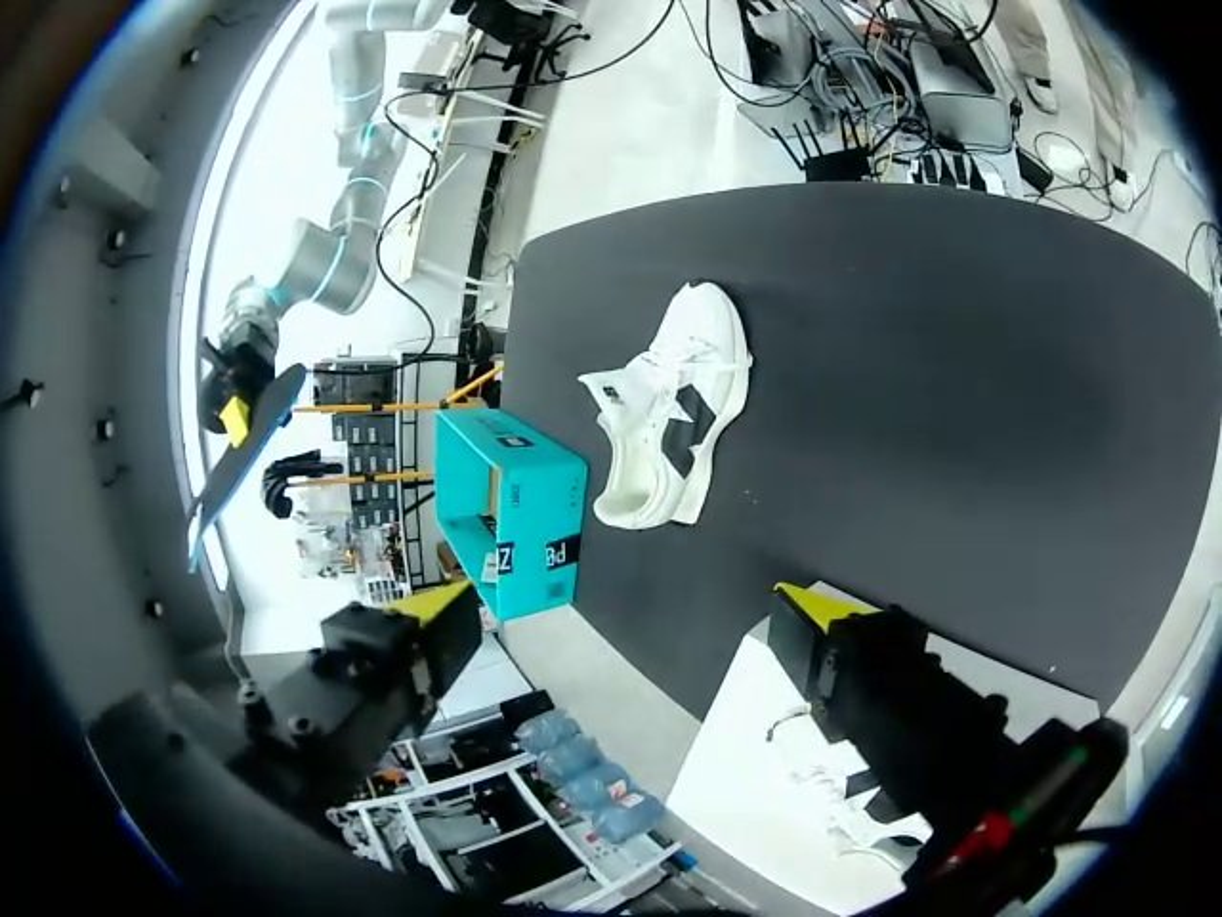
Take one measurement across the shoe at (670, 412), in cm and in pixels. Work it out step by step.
True size ~ 23.0 cm
Edge pixels: (660, 326), (683, 521)
Size in pixels = sqrt((683 - 660)**2 + (521 - 326)**2) = 196 px
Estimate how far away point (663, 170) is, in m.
1.495
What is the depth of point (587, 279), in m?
0.634
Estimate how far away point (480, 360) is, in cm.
262.0
